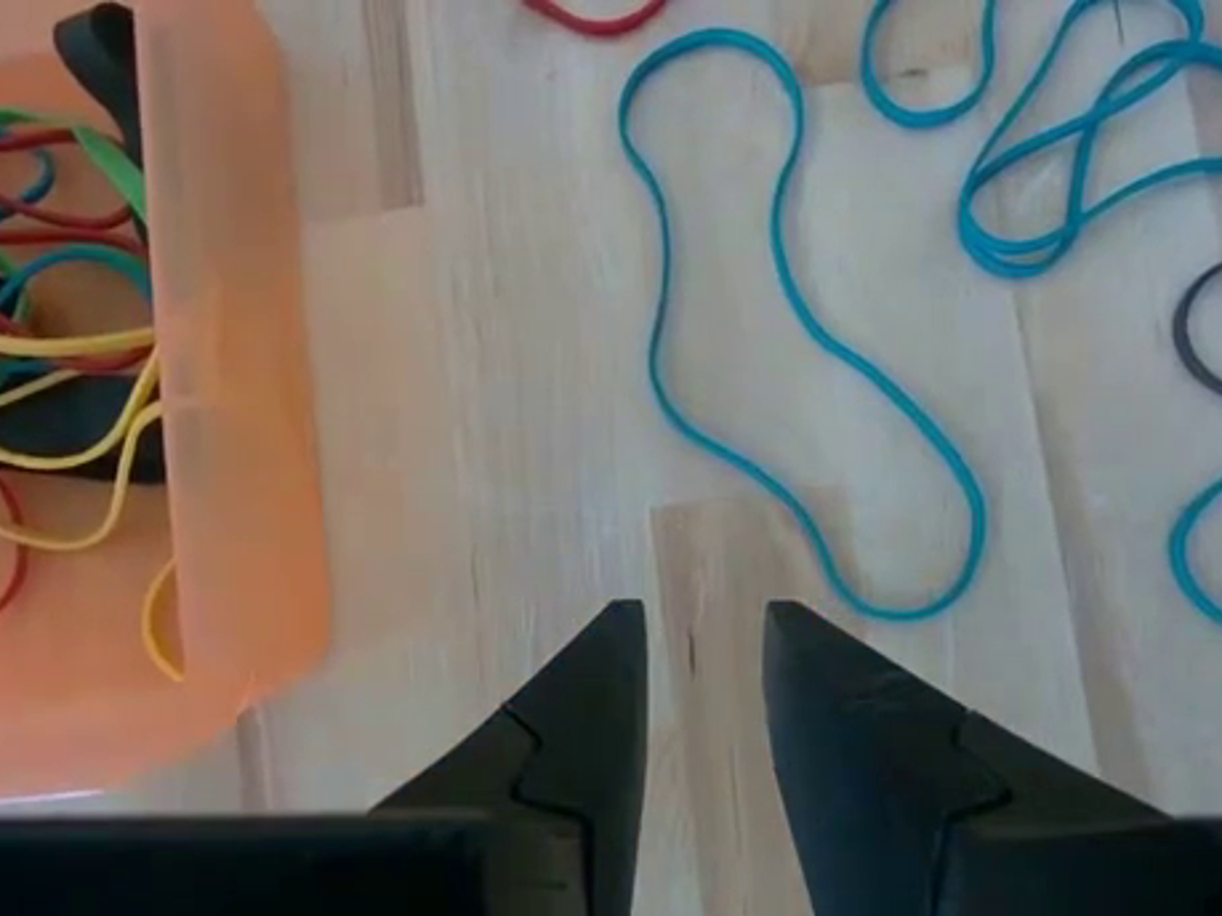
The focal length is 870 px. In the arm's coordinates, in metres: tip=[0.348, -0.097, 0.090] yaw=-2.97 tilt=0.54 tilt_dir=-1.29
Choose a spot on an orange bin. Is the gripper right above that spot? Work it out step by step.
Orange bin: at (238, 400)
Where the gripper would land: (700, 643)
Offset right in the image ≈ -0.087 m
Offset up in the image ≈ 0.046 m
Image right, in the arm's axes = (cos(yaw), sin(yaw)) = (cos(-2.97), sin(-2.97)) = (-0.985, -0.171)
Image up, in the arm's axes = (-sin(yaw), cos(yaw)) = (0.171, -0.985)
Move = offset right × image right + offset up × image up = -0.087 × (-0.985, -0.171) + 0.046 × (0.171, -0.985) = (0.094, -0.030) m
Goal = tip + move = (0.348, -0.097) + (0.094, -0.030) = (0.442, -0.127) m
Length of the move = √(0.094² + (-0.030)²) = 0.099 m
Lined up (within 0.02 m)? 0.099 ≥ 0.02, so no
